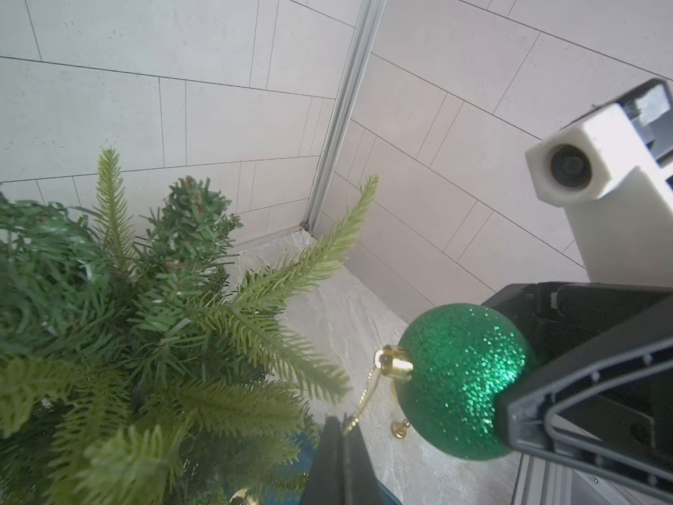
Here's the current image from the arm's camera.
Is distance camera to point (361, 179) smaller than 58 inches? yes
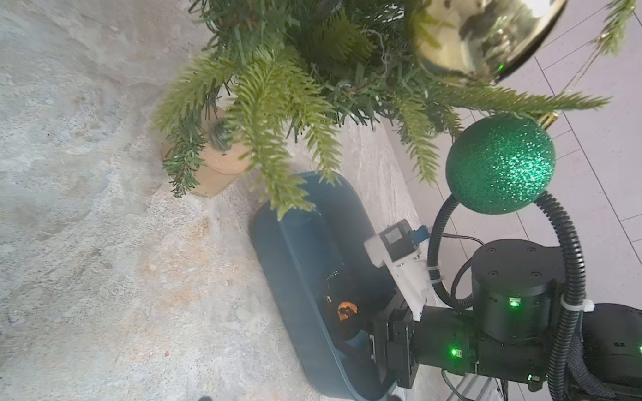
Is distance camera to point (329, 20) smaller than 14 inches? yes
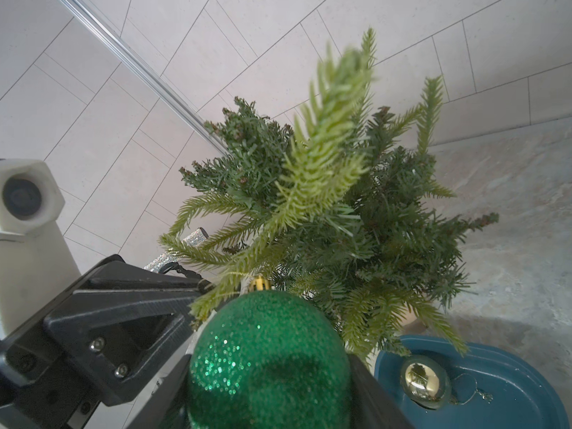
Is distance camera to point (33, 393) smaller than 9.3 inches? yes
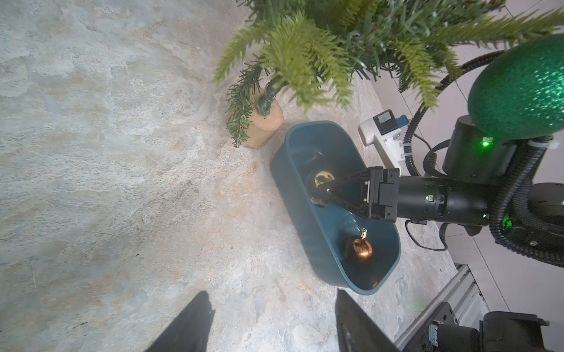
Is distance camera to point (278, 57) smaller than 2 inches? no
